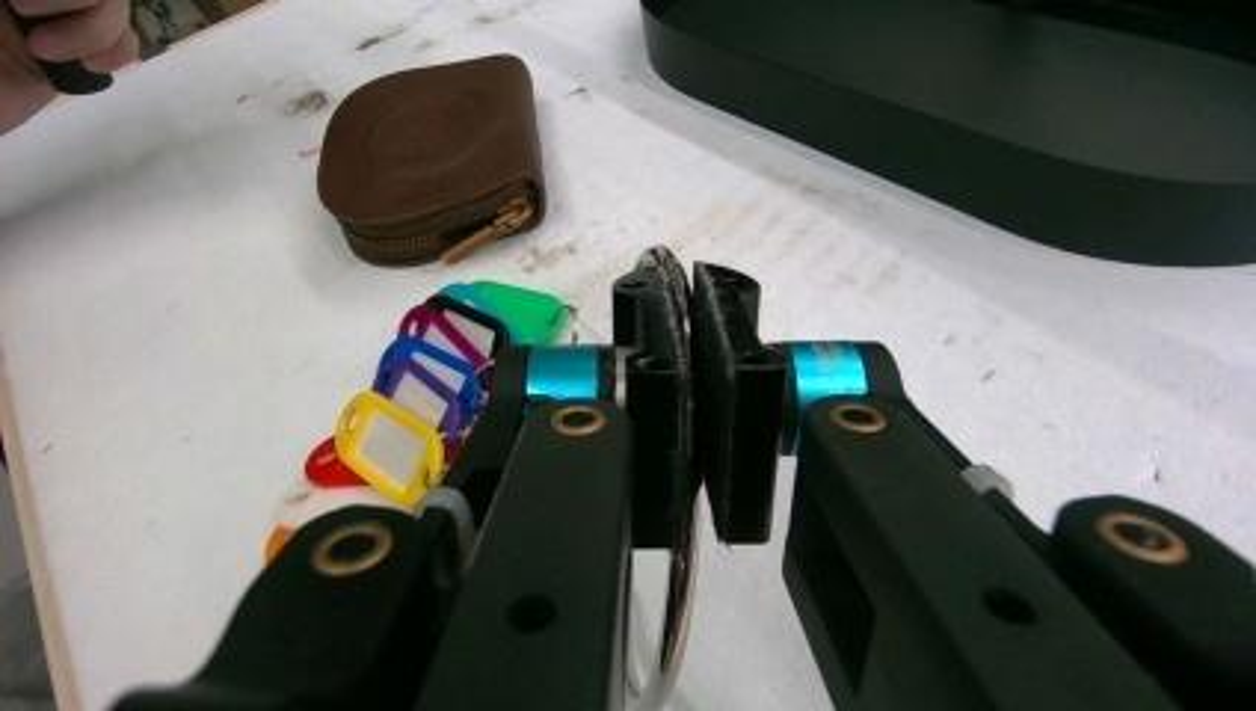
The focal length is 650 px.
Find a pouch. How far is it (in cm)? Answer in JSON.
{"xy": [431, 161], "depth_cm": 23.9}
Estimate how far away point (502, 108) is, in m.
0.255
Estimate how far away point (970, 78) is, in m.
0.261
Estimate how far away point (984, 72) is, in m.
0.262
